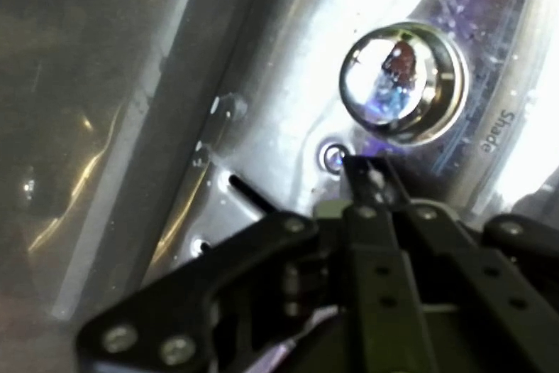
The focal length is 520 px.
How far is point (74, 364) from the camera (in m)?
0.08
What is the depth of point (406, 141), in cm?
16.1
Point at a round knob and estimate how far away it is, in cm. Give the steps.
Location: (402, 70)
Opposite edges: (340, 83), (465, 83)
Apparent size = 465 - 340 = 125 px
Real size ≈ 3.8 cm
Depth = focal length · real size / apparent size = 520 · 3.8 / 125 = 15.8 cm
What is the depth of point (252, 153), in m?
0.21
